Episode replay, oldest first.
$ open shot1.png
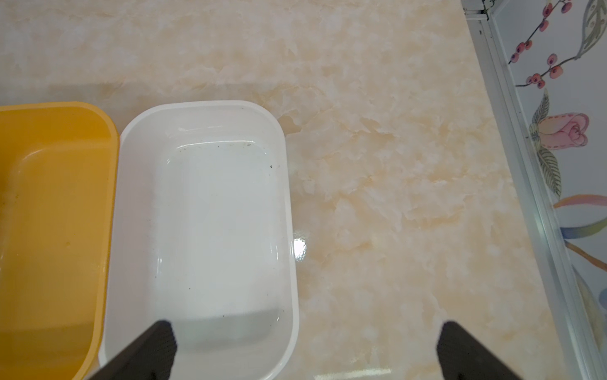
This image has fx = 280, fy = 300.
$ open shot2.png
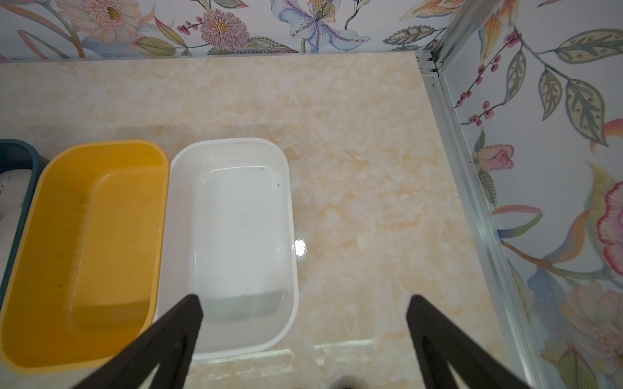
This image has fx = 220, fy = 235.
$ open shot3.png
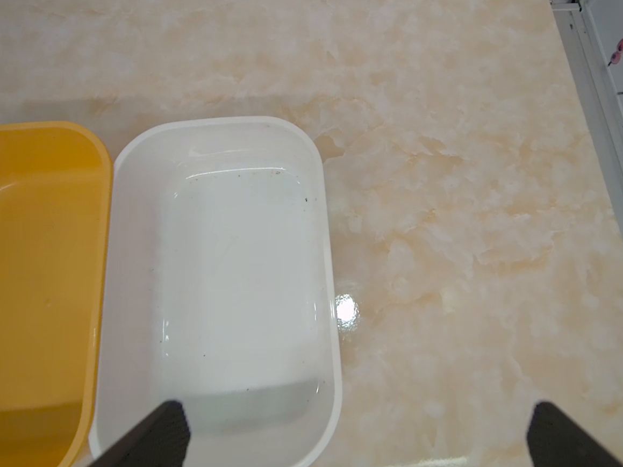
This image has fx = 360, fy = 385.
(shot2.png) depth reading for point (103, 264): 31 cm
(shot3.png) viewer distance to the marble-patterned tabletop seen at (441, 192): 34 cm
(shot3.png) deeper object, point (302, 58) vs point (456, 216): Point (302, 58)
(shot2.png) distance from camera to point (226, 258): 32 cm
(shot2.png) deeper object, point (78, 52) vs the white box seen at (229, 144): Point (78, 52)
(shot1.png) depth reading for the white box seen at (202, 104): 29 cm
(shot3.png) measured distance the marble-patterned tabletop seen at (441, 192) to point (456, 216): 3 cm
